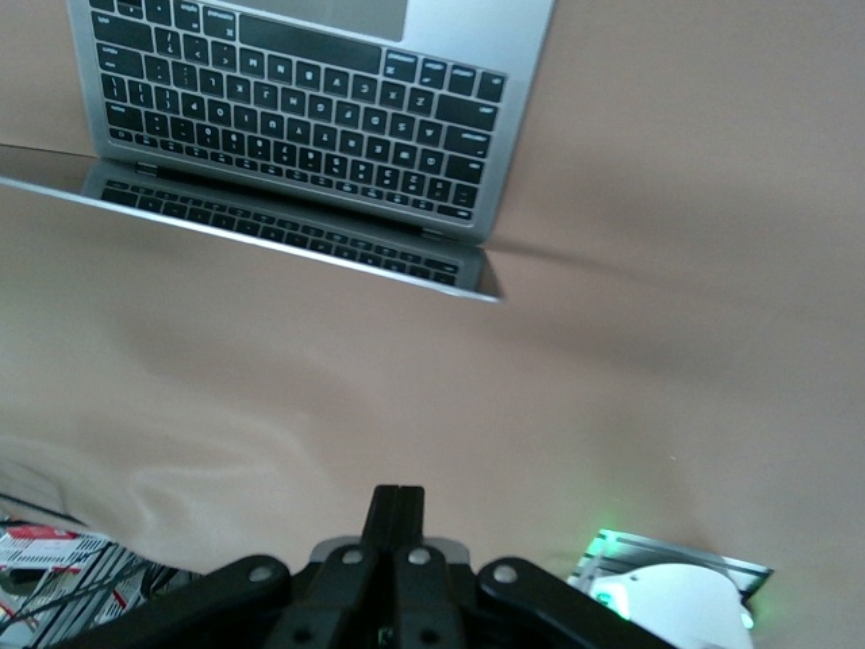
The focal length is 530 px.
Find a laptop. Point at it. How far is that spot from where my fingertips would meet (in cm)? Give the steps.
Where the fingertips would meet: pixel (401, 517), depth: about 16.4 cm
Laptop: pixel (373, 111), depth: about 35.0 cm
Ahead = object depth - fingertip depth = 35.0 - 16.4 = 18.6 cm
Right of the fingertips: about -3.1 cm
Down from the fingertips: about -20.4 cm
Distance = sqrt(ahead^2 + right^2 + down^2) = sqrt(18.6^2 + (-3.1)^2 + (-20.4)^2) = 27.8 cm
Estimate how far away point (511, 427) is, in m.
0.499
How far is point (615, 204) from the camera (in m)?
0.374
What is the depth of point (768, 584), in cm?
58.5
